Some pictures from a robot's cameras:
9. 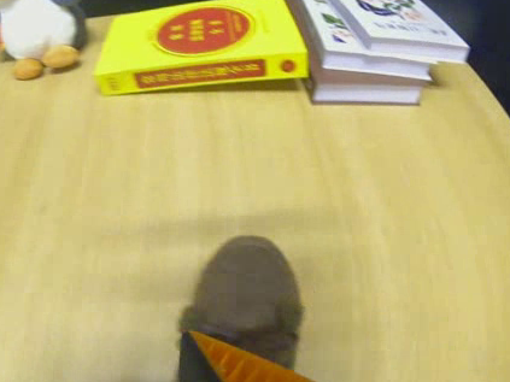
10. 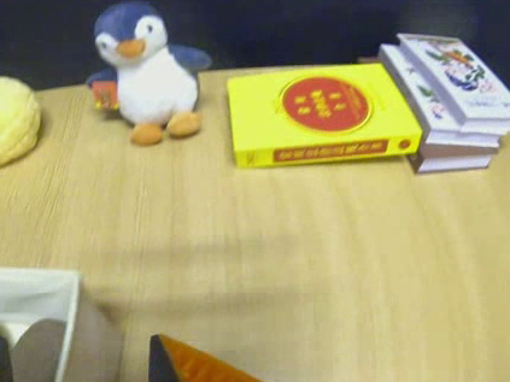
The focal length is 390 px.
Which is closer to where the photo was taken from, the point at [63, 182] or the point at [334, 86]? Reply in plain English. From the camera's viewpoint, the closer of the point at [63, 182] and the point at [334, 86] is the point at [63, 182].
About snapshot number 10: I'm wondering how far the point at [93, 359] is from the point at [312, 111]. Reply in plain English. The direct distance between the point at [312, 111] and the point at [93, 359] works out to 43.9 centimetres.
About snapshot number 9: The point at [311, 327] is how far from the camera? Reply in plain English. Relative to the camera, the point at [311, 327] sits at a depth of 30.5 centimetres.
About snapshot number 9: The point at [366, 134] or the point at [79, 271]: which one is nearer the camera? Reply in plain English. Checking the point at [366, 134] against the point at [79, 271], the one with less depth is the point at [79, 271].
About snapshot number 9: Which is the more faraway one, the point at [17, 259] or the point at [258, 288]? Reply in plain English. Of the point at [17, 259] and the point at [258, 288], the camera is farther from the point at [17, 259].
